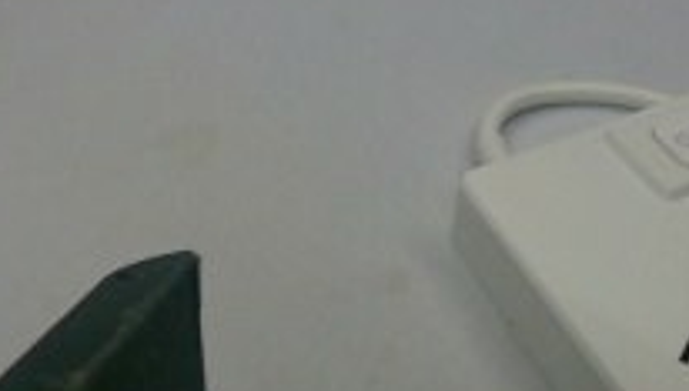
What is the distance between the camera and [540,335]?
6.64 inches

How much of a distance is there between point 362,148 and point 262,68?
0.057m

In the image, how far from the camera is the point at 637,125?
19.7 centimetres

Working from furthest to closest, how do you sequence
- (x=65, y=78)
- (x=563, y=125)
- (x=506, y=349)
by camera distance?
(x=65, y=78), (x=563, y=125), (x=506, y=349)

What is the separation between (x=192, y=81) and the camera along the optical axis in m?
0.263

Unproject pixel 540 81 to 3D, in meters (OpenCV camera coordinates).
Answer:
(0.069, -0.040, 0.254)

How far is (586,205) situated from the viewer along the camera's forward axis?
180 millimetres

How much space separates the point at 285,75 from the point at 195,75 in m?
0.032

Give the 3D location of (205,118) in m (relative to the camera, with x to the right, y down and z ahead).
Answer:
(-0.046, -0.025, 0.248)

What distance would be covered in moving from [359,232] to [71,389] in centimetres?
14.7

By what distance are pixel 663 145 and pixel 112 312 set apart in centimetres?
15.9

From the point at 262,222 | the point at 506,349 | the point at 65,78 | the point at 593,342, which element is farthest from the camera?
the point at 65,78

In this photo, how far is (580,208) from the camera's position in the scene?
180mm

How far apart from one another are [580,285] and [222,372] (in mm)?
89

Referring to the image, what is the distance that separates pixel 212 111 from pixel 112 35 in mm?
64

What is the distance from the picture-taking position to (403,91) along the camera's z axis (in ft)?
0.830

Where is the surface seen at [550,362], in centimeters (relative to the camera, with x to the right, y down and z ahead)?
(4.9, 4.0, 16.7)

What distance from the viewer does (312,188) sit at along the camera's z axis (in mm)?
223

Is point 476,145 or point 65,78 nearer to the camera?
point 476,145

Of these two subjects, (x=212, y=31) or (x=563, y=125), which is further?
(x=212, y=31)

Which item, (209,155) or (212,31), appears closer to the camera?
(209,155)

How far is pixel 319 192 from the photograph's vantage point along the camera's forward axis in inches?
8.73

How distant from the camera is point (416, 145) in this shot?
0.767 feet
